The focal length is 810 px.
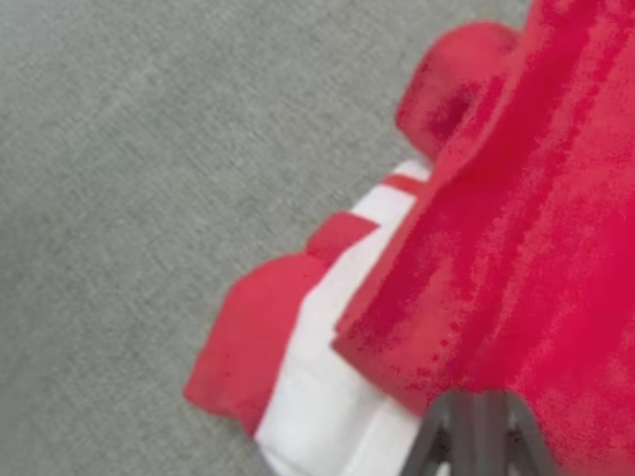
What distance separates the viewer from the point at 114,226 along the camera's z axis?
179mm

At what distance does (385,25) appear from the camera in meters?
0.189

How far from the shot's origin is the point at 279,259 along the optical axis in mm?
155

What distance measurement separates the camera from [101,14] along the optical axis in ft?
0.763

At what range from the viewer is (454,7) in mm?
186

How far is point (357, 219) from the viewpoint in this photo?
153 mm

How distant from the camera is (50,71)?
222 mm

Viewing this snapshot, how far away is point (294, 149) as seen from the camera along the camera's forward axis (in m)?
0.173
